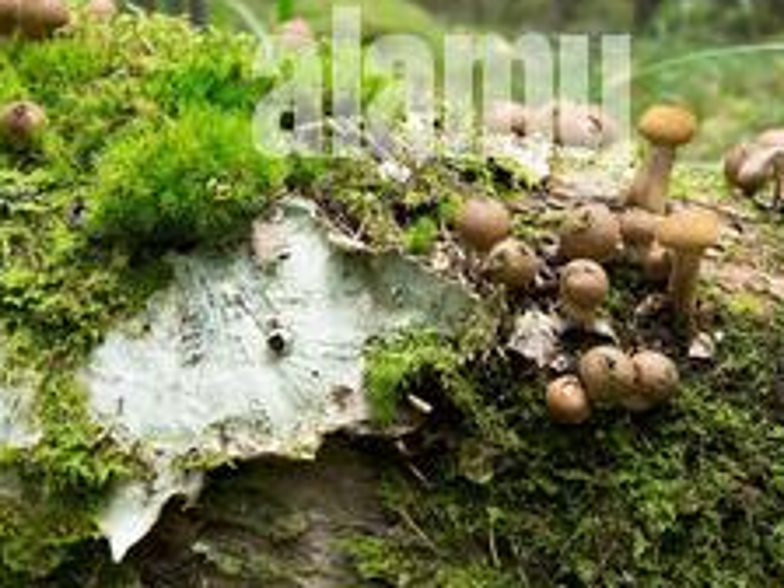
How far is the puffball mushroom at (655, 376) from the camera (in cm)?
55.6
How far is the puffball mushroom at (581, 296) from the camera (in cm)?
57.2
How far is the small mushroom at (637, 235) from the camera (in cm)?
60.7
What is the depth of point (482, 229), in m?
0.583
